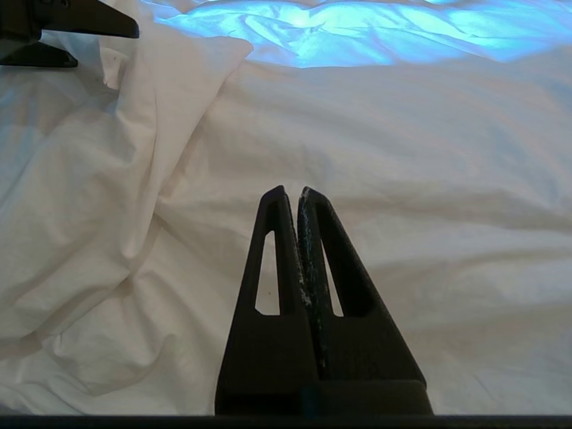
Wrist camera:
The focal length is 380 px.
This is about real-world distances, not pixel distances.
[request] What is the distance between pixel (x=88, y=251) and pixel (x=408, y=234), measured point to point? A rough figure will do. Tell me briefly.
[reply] Around 11 inches.
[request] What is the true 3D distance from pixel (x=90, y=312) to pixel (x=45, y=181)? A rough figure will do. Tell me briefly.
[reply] 5 inches or so.
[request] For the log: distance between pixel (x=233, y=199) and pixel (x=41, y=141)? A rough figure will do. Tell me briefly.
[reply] My estimate is 7 inches.
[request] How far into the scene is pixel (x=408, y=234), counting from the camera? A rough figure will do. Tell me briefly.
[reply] Depth: 12 inches.
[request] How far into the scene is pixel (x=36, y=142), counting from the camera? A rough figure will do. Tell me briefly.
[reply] It's roughly 12 inches from the lens.
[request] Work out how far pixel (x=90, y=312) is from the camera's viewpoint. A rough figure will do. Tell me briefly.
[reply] Approximately 14 inches.
